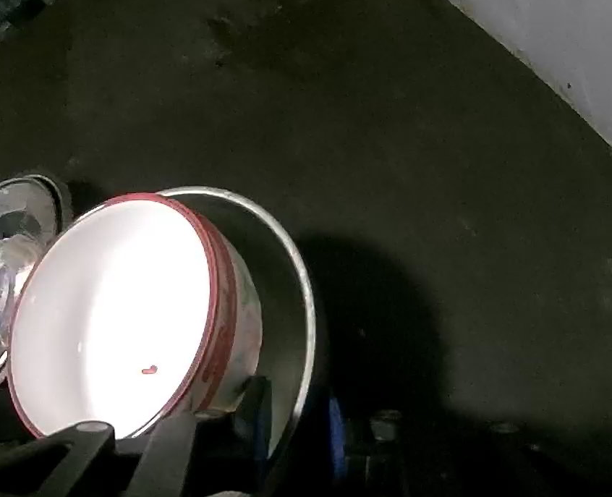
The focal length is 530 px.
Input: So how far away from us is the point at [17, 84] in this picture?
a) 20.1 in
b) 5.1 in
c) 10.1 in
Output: a) 20.1 in
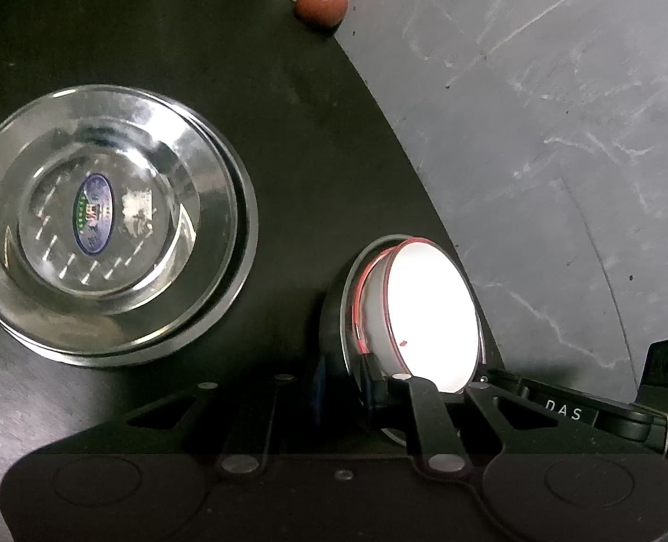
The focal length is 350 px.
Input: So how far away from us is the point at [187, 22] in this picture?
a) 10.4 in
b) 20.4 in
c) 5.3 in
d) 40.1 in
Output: a) 10.4 in
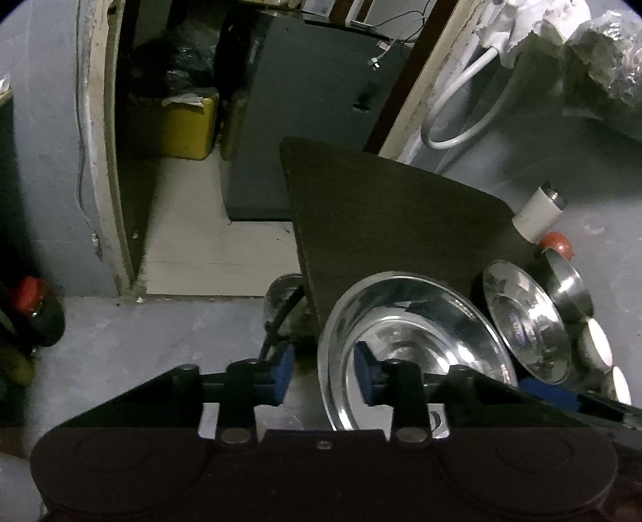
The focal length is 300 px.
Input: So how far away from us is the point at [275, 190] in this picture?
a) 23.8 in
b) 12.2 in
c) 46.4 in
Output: c) 46.4 in
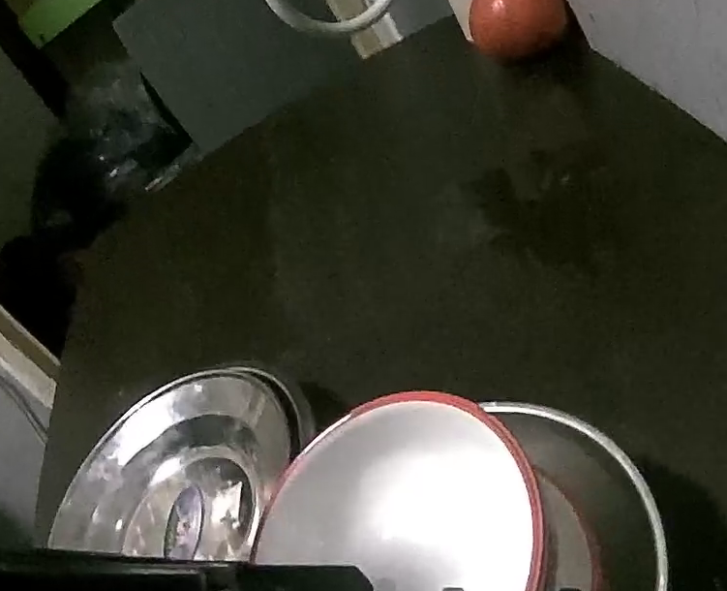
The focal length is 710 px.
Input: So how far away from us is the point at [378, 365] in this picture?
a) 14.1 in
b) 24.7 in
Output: a) 14.1 in
